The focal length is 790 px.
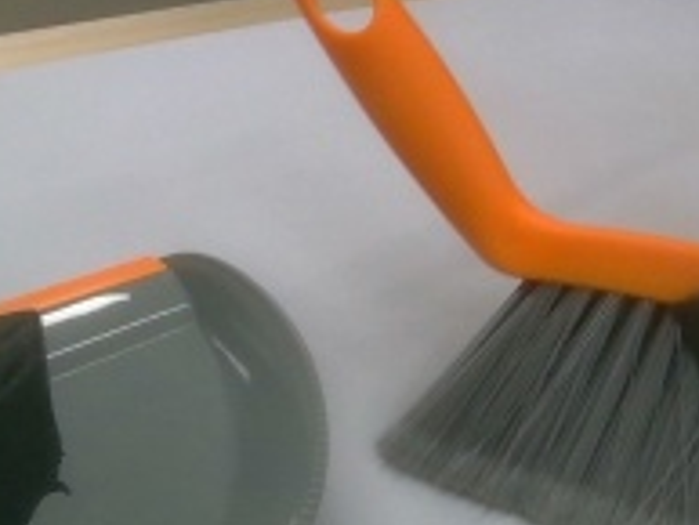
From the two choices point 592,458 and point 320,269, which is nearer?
point 592,458

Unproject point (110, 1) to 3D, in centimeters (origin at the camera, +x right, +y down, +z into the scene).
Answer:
(-46.3, -50.3, 152.2)

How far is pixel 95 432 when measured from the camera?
0.674 ft

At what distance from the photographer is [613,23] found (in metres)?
0.54

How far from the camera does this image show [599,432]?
205 mm

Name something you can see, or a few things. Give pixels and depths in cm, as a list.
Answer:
- brush [461, 168]: 20.2 cm
- pan [153, 418]: 21.2 cm

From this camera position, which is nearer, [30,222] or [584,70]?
[30,222]

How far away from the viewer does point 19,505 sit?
0.263 feet

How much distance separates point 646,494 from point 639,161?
21.2 cm

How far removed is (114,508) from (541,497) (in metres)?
0.11

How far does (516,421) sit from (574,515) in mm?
28

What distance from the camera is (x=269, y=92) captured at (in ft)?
1.30

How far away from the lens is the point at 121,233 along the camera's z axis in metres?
0.28

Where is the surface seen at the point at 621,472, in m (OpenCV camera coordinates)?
(0.070, 0.055, 0.203)

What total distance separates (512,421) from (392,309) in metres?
0.07

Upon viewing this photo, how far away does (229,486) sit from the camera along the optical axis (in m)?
0.20

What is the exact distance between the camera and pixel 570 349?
0.21m

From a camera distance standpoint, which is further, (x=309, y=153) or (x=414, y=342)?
(x=309, y=153)
